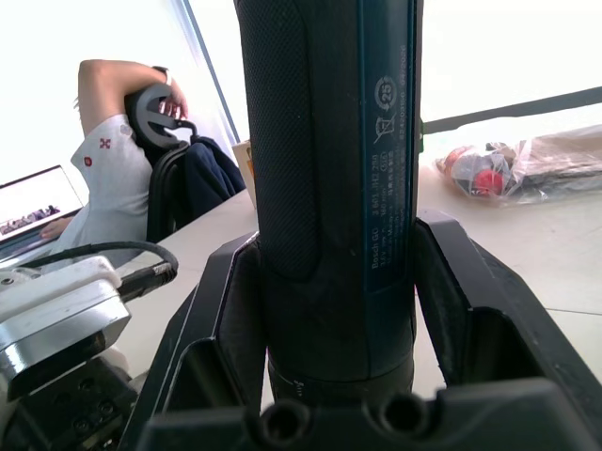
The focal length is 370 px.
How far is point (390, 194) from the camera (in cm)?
7.2
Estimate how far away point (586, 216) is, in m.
0.38
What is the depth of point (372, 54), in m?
0.06
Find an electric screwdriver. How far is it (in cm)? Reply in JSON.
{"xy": [333, 65], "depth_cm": 6.3}
